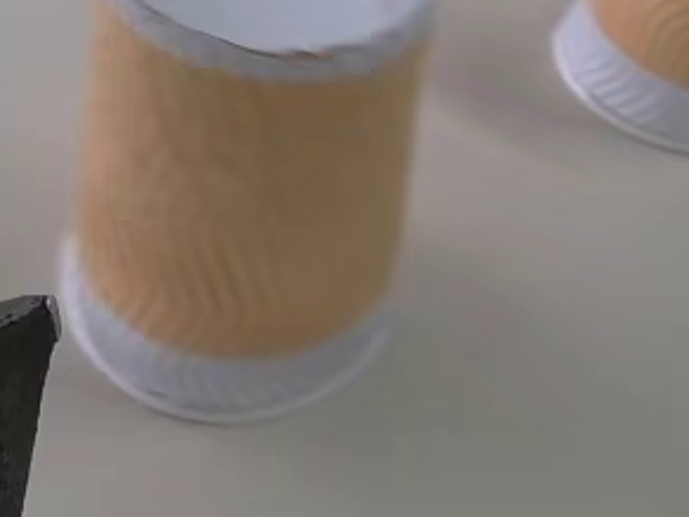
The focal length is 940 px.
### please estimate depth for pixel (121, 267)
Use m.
Close to 0.171 meters.

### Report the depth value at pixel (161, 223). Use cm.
Its depth is about 16.2 centimeters.

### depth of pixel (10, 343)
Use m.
Looks like 0.087 meters.

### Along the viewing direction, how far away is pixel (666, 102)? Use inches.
Looks like 10.7 inches.

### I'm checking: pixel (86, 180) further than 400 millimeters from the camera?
No

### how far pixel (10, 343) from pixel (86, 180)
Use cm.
It's about 8.6 centimeters.

